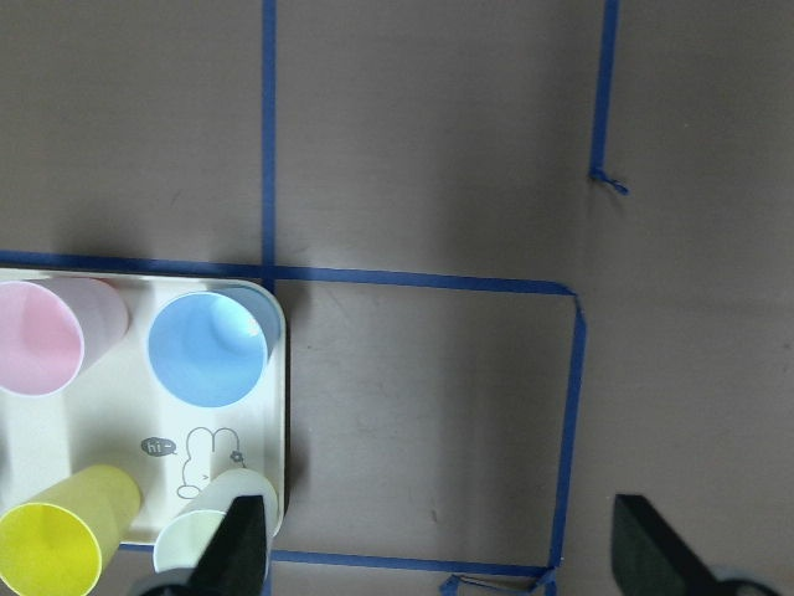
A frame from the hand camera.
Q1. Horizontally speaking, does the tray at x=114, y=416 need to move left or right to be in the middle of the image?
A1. right

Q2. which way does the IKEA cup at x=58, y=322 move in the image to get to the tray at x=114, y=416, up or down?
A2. down

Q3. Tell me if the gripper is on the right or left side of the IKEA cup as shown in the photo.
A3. right

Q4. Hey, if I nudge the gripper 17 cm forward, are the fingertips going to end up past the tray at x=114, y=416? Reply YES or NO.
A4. NO

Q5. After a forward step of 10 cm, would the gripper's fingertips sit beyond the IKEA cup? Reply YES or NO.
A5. NO

